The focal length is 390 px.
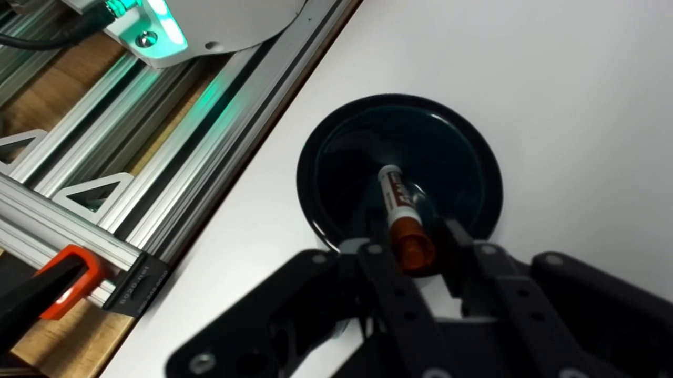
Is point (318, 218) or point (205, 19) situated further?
point (205, 19)

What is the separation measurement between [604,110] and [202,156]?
320mm

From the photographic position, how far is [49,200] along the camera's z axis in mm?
249

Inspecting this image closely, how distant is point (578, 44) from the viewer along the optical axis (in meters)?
0.35

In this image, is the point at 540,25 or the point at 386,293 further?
the point at 540,25

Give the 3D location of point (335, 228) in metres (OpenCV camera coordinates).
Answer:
(-0.001, 0.018, 0.185)

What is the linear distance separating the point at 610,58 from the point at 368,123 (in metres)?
0.27

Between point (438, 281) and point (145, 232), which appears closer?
point (145, 232)

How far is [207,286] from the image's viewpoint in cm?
26.3

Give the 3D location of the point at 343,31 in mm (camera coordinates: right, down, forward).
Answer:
(4, -147, 356)

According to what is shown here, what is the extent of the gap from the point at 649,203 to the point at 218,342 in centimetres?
32.5

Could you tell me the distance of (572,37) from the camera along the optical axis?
1.151 feet

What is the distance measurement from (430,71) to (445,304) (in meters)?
0.20

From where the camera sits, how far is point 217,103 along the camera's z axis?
0.28m

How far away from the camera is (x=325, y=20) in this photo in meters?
0.32

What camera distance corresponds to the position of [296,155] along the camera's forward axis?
30.4cm

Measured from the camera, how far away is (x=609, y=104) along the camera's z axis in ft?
1.05

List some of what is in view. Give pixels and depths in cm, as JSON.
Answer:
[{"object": "red marker", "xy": [402, 201], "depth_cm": 20.1}, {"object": "mug", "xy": [309, 173], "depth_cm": 19.7}, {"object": "orange-and-black clamp", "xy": [73, 283], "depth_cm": 21.7}]
